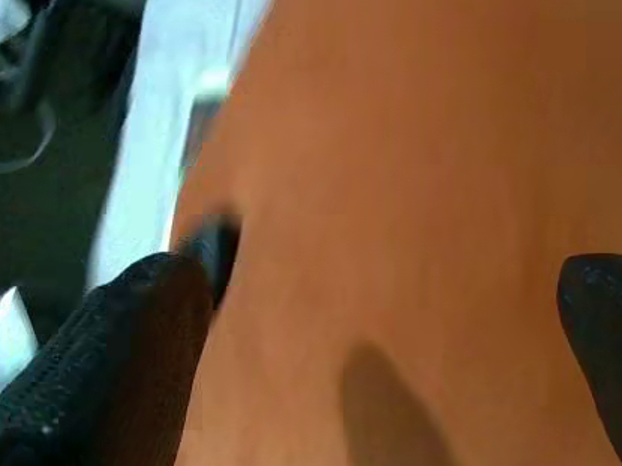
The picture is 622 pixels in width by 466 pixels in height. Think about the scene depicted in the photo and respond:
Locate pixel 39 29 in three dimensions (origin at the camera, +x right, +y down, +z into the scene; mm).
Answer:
(-449, -338, 1029)

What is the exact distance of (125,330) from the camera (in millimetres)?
73

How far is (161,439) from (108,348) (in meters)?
0.016

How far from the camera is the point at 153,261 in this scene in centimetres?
9.6

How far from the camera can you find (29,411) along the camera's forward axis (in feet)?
0.208

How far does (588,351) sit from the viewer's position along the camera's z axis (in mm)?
92

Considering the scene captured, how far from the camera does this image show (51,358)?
0.227ft

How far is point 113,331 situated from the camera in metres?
0.073

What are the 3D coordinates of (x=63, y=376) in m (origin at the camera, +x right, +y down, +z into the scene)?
(-0.026, 0.016, 0.066)

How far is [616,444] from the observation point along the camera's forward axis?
0.083 m

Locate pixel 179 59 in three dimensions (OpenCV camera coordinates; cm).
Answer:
(-16.8, -22.3, 78.9)

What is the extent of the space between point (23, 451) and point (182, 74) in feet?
2.457

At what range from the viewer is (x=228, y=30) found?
26.86 inches

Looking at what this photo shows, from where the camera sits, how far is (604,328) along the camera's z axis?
8.5 centimetres
